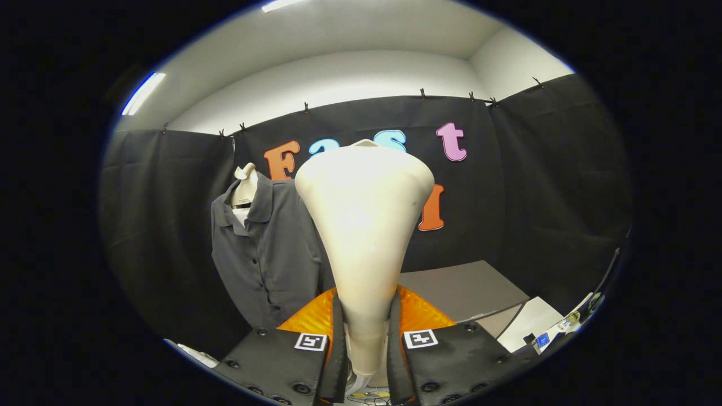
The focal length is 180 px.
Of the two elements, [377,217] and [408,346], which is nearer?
[408,346]

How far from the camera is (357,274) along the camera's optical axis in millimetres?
105

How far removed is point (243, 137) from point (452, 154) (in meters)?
1.535

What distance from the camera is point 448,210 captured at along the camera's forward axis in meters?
1.080

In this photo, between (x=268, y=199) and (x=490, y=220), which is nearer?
(x=268, y=199)

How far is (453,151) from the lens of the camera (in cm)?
101.9

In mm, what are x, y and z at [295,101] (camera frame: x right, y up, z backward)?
(-530, 950, -1095)

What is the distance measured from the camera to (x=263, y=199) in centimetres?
46.1

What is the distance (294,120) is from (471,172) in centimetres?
124.5

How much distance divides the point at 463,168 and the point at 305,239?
3.353ft

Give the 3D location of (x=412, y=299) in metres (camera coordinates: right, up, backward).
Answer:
(0.031, -0.068, -0.108)

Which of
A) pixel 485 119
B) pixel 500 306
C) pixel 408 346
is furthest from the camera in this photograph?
pixel 485 119

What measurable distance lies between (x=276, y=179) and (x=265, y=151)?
0.266 m

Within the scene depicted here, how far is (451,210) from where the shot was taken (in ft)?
3.540

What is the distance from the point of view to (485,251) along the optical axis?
1097mm

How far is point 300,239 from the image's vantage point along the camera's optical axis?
0.505 metres

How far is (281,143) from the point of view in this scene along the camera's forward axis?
1.102 metres
